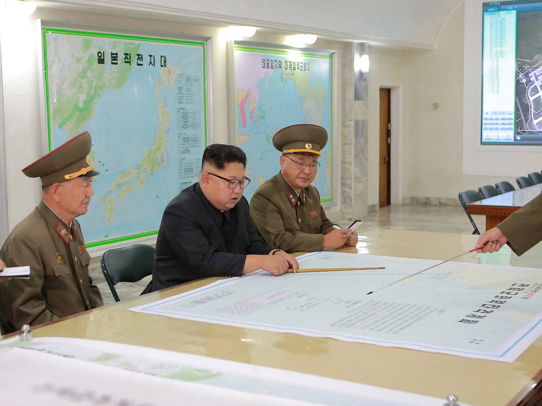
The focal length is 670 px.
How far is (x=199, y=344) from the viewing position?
2004 mm

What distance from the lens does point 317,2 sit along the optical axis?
891cm

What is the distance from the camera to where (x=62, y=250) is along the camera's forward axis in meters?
2.76

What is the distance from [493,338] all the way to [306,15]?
745cm

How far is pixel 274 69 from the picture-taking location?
8871mm

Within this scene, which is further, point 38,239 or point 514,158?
point 514,158

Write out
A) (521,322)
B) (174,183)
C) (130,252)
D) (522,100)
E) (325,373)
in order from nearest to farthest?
(325,373) < (521,322) < (130,252) < (174,183) < (522,100)

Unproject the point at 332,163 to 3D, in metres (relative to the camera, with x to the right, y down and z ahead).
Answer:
(0.93, -0.59, 10.14)

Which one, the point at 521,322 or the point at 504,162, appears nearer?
the point at 521,322

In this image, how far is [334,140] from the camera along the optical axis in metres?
10.2

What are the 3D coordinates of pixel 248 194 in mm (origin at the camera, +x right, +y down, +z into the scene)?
(-282, -111, 8478)

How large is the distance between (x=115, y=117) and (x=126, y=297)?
190cm

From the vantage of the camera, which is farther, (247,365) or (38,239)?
(38,239)

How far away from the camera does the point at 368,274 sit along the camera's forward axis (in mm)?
2872

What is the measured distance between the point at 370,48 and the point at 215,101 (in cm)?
432

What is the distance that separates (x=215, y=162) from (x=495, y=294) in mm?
1315

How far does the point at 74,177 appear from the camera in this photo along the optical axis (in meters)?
2.79

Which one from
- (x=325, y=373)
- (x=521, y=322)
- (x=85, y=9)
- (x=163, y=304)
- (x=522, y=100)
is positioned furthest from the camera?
(x=522, y=100)

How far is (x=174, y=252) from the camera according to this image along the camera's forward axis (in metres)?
3.07

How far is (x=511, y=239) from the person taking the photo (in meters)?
2.93

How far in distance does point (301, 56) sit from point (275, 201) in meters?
5.96

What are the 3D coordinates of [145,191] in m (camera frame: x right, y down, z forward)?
(-1.31, -0.12, 7.09)

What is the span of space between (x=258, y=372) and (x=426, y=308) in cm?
79
